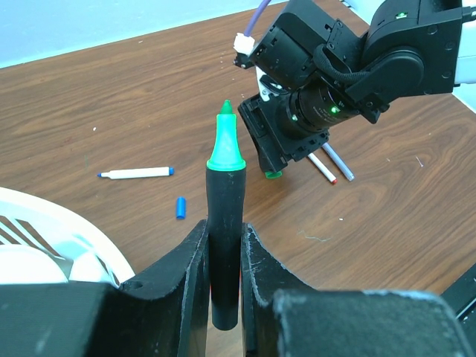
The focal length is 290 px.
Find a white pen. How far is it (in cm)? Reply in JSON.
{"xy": [152, 171], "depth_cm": 44.3}
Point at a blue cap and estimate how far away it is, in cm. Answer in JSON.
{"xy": [181, 207], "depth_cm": 41.8}
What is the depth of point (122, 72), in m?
0.55
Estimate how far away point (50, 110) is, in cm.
48.7
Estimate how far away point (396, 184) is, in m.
0.50
